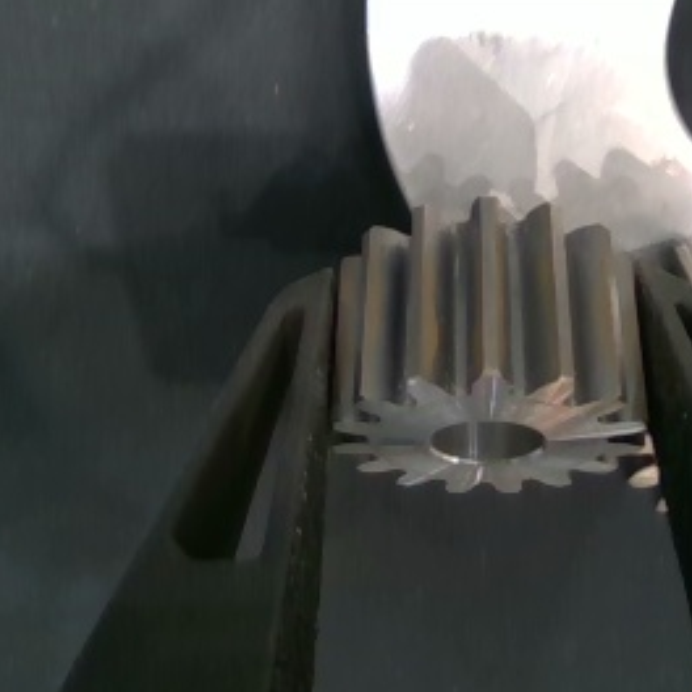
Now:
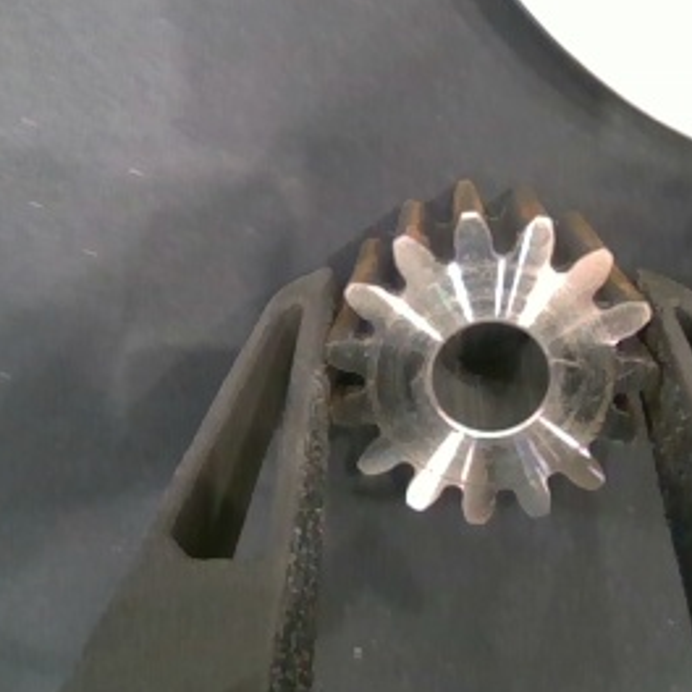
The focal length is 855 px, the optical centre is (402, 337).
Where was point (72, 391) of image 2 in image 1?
out of view
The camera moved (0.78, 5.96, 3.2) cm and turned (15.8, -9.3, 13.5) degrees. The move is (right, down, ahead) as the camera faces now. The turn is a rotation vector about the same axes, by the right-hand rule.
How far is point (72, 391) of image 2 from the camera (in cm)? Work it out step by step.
Same point in image 1: out of view, so can't triangulate
Depth ≈ 13.8 cm
